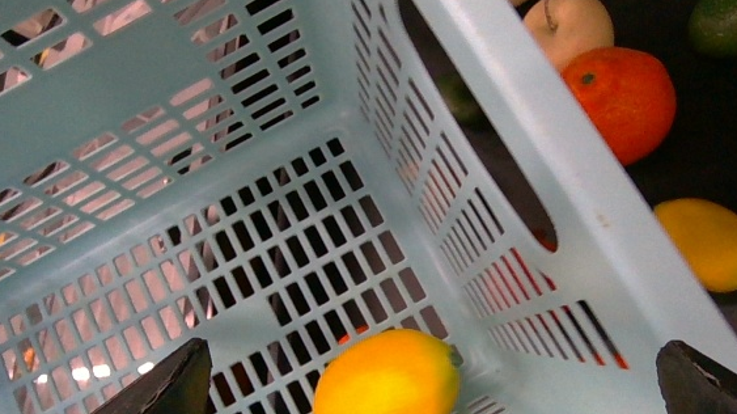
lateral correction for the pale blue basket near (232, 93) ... left
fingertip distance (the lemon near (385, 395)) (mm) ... 177
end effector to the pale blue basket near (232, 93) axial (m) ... 0.221
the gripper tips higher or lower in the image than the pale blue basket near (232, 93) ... lower
